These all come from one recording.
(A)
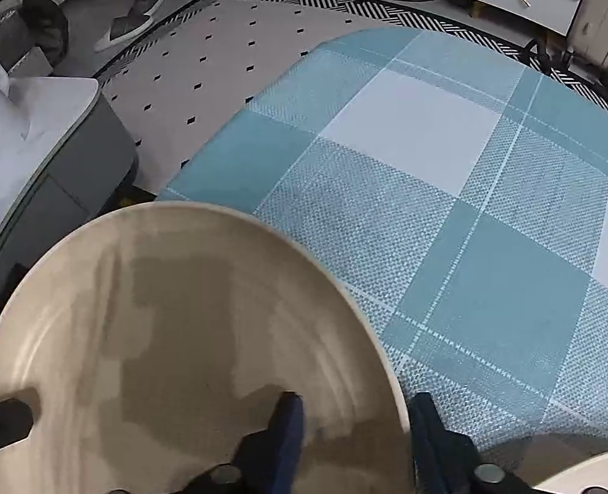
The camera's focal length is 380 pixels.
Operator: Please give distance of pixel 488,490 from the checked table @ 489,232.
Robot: around 11.2 centimetres
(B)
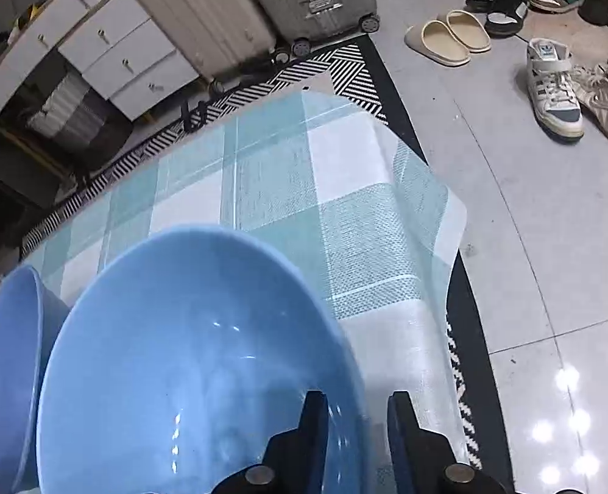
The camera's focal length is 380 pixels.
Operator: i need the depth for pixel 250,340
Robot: around 16.7 centimetres
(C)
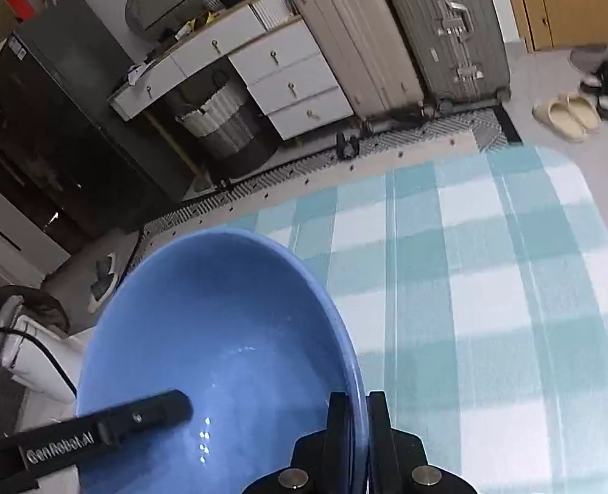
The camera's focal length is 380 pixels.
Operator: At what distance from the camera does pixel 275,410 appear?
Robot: around 18.4 centimetres
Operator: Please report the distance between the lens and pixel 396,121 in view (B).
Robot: around 85.6 centimetres
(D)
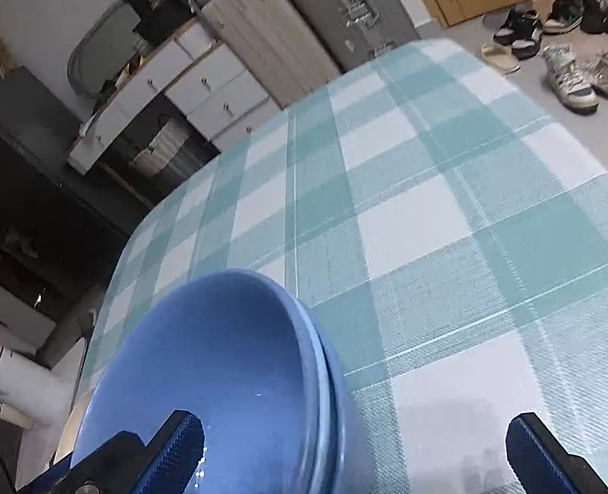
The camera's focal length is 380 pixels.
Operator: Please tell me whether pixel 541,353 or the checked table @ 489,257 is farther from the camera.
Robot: the checked table @ 489,257
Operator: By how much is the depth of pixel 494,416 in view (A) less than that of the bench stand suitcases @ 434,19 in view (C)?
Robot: 98.6 centimetres
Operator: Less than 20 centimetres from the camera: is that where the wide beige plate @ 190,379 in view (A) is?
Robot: yes
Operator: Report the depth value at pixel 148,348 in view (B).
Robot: around 17.0 centimetres
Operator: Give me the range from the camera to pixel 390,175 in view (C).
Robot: around 54.4 centimetres
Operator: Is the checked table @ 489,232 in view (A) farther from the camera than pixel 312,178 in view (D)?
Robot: no
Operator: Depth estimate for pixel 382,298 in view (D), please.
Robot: around 23.8 centimetres
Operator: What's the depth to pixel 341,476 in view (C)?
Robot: around 7.4 centimetres
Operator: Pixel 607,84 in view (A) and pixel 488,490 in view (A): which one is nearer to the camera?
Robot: pixel 488,490 in view (A)
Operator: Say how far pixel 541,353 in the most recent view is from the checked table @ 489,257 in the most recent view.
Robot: around 7.2 centimetres
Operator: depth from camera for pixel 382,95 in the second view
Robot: around 92.6 centimetres
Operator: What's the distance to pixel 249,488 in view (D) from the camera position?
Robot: around 17.2 centimetres
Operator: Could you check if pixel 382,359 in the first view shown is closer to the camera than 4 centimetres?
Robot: no
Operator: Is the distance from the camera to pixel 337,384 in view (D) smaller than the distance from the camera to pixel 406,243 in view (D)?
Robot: yes
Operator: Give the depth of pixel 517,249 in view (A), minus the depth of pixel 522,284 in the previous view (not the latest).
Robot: -19.1 centimetres
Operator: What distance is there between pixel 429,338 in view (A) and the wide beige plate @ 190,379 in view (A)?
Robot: around 9.2 centimetres
